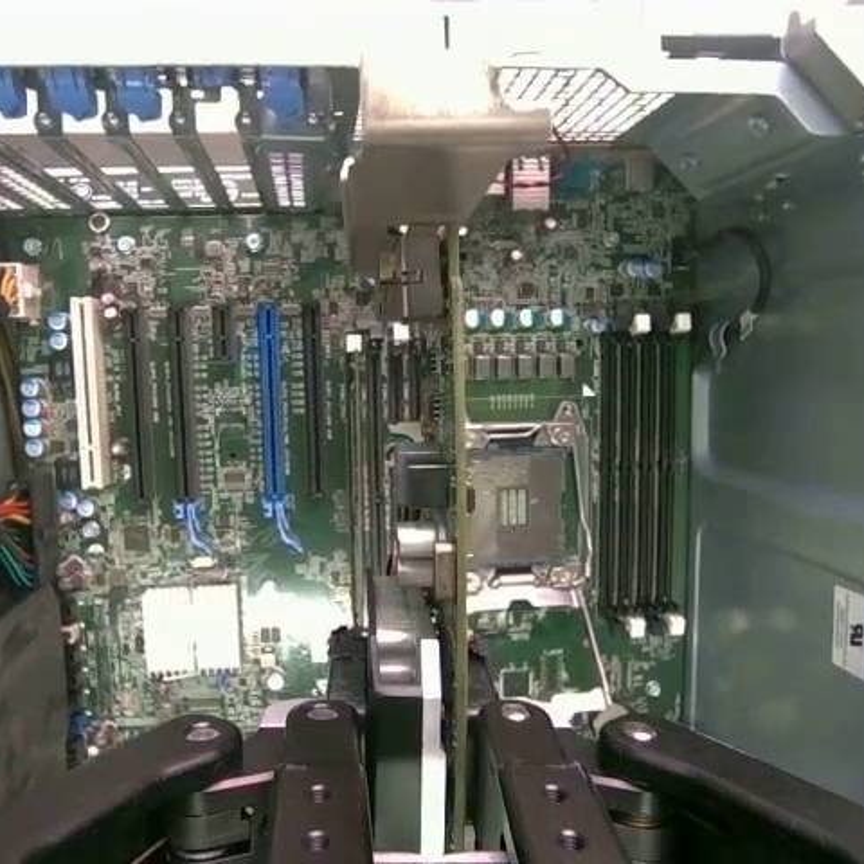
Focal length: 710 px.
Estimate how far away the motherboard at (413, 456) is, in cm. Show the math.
Physical size ~ 30.6 cm
Opposite edges: (54, 479), (687, 440)
Apparent size = sqrt((687 - 54)**2 + (479 - 440)**2) = 634 px
Distance = focal length * physical size / apparent size = 710 * 30.6 / 634 = 34.3 cm
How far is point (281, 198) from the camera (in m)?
0.305
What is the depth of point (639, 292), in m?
0.344
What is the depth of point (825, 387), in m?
0.254
